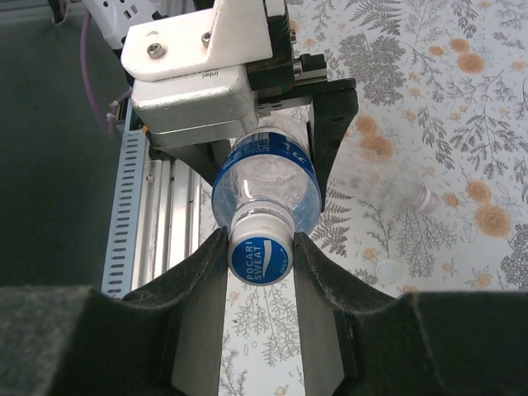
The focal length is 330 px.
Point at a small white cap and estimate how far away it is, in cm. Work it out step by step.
Location: (389, 270)
Opposite edges: (375, 271), (403, 271)
Span in the image = 403 - 375 = 28 px
True span ≈ 3.3 cm
Distance = focal length × true span / span in the image = 330 × 3.3 / 28 = 38.9 cm
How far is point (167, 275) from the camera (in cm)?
9.2
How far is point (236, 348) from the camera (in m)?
0.379
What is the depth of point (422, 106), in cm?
48.5
